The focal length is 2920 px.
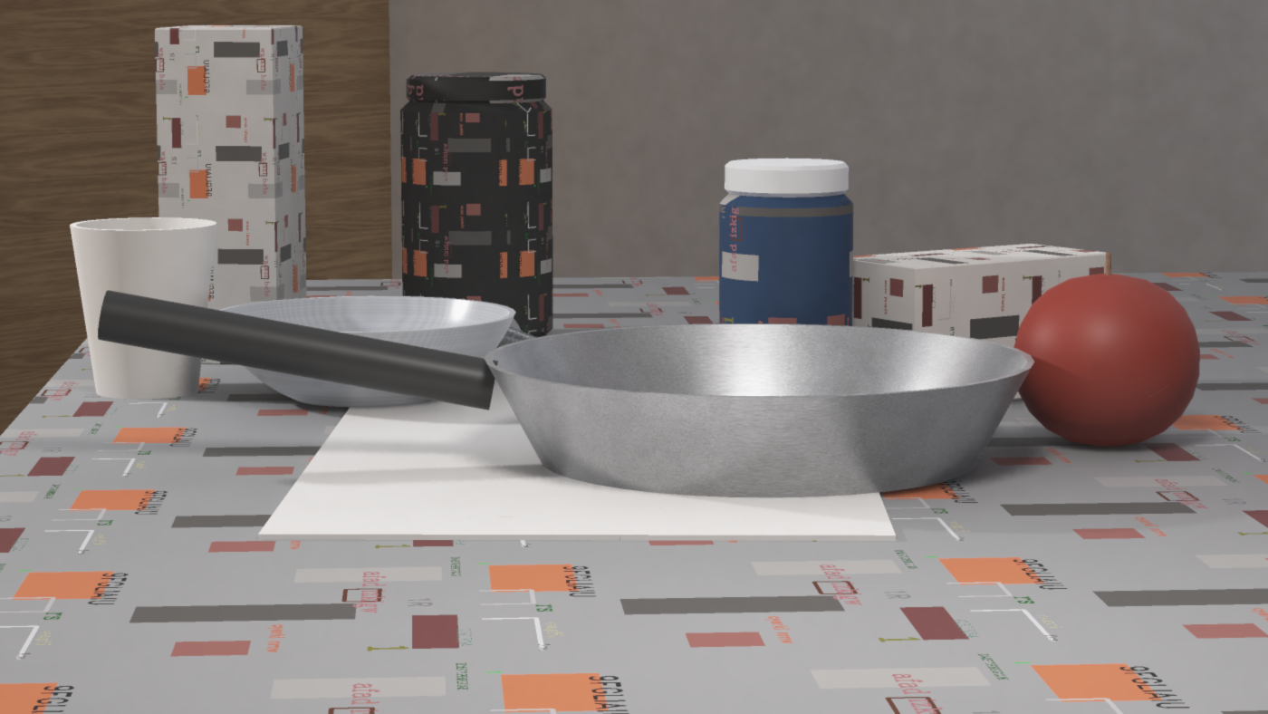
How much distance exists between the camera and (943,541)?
1.114 m

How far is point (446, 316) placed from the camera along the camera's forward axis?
1.524m

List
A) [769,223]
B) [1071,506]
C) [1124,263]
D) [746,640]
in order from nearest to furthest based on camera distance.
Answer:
1. [746,640]
2. [1071,506]
3. [769,223]
4. [1124,263]

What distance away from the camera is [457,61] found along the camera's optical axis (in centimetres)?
548.9

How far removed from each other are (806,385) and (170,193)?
40.9 centimetres

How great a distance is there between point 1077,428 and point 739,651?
0.412 m

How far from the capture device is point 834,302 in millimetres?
1418

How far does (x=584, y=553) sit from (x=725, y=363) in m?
0.311

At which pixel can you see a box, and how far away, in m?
(235, 152), 1.587 m

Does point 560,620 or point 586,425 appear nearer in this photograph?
point 560,620

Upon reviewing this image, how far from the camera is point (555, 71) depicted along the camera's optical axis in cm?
533.5

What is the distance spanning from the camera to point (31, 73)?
4946 mm

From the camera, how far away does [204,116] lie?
158.6 cm

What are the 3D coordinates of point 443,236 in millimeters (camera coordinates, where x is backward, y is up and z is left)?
(-1652, 68, 108)

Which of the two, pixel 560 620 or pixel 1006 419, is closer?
pixel 560 620

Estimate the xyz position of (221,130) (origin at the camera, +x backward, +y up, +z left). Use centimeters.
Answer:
(-158.6, 12.3, 22.4)

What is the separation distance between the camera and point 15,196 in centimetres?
494.3

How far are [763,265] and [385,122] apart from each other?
4252mm
